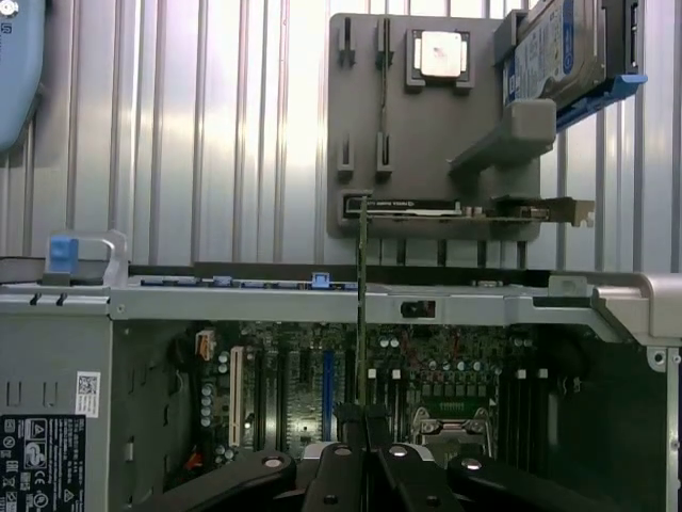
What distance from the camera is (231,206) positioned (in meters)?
0.402

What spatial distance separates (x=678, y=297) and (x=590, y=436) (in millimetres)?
146

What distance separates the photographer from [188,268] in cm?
39.6

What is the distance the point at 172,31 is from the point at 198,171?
0.456ft

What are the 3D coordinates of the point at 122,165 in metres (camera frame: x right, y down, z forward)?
(-0.209, -0.091, 0.399)

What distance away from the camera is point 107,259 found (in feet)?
0.863

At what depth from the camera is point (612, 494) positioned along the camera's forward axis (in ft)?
0.991

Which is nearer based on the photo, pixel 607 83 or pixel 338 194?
pixel 607 83

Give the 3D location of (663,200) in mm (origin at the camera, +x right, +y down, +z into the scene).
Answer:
(329, -62, 422)

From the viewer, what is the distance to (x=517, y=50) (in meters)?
0.373

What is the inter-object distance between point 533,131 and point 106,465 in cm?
32.7

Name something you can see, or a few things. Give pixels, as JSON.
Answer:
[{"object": "ram", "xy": [361, 309]}]

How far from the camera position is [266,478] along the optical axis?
93 millimetres

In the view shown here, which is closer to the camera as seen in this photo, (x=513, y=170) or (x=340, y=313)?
(x=340, y=313)

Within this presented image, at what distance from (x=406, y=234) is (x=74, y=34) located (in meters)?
0.372

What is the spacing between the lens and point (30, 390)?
9.18 inches

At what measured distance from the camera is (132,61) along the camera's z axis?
0.401 meters

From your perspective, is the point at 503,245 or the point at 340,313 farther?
the point at 503,245
